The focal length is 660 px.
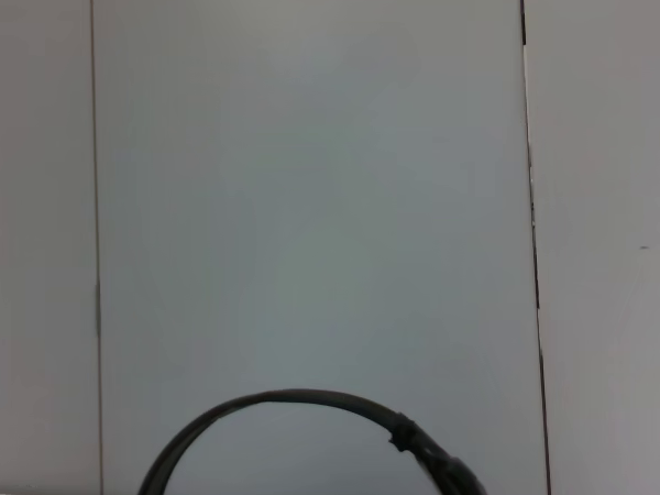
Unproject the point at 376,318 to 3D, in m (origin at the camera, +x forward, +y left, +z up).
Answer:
(0.558, -0.039, -0.060)

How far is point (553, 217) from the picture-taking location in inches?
20.40

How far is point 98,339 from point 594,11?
20.30 inches

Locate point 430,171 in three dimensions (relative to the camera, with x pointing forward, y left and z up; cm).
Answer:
(54.8, -8.3, 6.3)

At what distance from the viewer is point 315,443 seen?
0.571 meters

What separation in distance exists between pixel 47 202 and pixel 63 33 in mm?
167

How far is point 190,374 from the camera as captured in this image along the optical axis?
1.997ft

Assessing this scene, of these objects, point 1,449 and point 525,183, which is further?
point 1,449

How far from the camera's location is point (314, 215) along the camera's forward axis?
0.578 meters

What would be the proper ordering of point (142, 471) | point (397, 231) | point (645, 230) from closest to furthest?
point (645, 230)
point (397, 231)
point (142, 471)

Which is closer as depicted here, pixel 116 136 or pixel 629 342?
pixel 629 342

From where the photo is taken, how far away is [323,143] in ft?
1.893

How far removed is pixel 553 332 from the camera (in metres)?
0.516

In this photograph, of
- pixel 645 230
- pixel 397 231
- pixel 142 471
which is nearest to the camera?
pixel 645 230

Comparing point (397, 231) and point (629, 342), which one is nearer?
point (629, 342)

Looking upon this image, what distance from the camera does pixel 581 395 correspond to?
509mm

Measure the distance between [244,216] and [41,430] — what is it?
0.295 m

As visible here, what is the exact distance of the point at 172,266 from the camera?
618 mm

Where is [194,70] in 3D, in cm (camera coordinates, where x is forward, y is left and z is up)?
(61.8, 12.5, 16.3)

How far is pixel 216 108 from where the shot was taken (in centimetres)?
61.0

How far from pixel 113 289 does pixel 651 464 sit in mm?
480

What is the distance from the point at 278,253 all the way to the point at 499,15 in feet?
0.876

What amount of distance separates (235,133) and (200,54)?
3.26 inches
